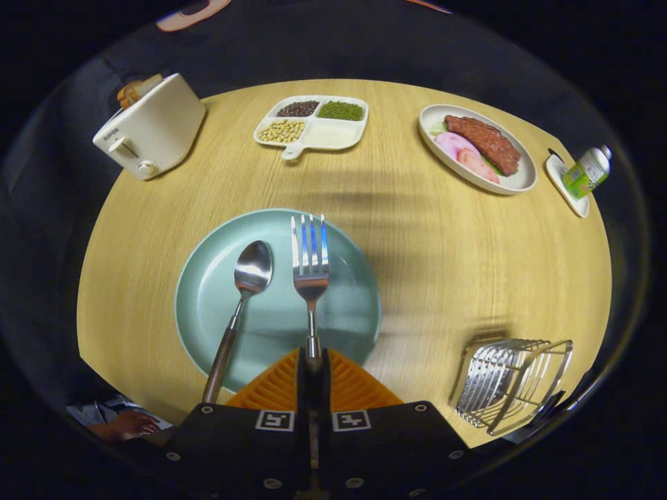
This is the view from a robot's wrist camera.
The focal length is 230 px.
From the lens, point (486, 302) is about twenty-one centimetres away.
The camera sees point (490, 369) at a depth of fifteen centimetres.
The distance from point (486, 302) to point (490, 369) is nine centimetres.
